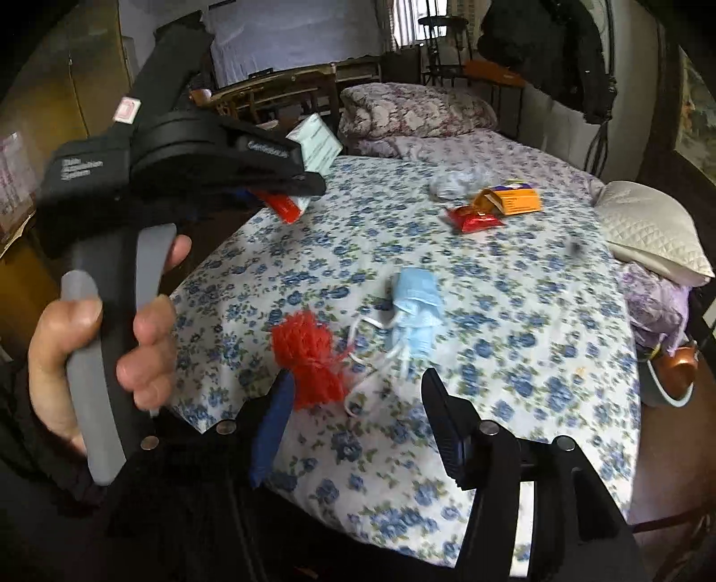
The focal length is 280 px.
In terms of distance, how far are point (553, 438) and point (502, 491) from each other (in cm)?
14.1

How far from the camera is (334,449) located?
159mm

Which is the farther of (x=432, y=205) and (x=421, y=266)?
(x=432, y=205)

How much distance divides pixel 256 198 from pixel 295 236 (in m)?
0.145

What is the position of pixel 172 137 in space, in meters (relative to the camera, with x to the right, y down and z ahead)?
(-0.063, -0.056, 0.064)

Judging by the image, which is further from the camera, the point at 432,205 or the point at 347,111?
the point at 347,111

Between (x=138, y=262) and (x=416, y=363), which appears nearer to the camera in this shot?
(x=138, y=262)

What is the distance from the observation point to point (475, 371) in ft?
0.599

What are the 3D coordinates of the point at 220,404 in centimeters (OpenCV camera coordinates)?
(-10.7, 7.7, 18.4)

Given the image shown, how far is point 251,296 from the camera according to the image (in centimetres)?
25.5

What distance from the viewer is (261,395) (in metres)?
0.188

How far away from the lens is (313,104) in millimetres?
2161

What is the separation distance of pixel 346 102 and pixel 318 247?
1.399m

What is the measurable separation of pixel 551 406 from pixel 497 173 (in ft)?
3.139

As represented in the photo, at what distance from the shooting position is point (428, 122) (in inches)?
43.10

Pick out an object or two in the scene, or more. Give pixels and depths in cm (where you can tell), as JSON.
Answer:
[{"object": "pale blue face mask", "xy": [415, 308], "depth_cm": 19.0}, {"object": "white quilted pillow", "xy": [648, 233]}, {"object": "rolled floral quilt", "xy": [415, 109], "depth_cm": 106.0}, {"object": "opened orange box", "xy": [510, 199], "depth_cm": 27.7}, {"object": "red snack wrapper", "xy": [471, 220], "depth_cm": 26.8}, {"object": "red yarn pompom", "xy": [310, 358], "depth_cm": 17.3}]

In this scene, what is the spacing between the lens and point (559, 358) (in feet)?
0.577

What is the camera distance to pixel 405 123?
1.069 m
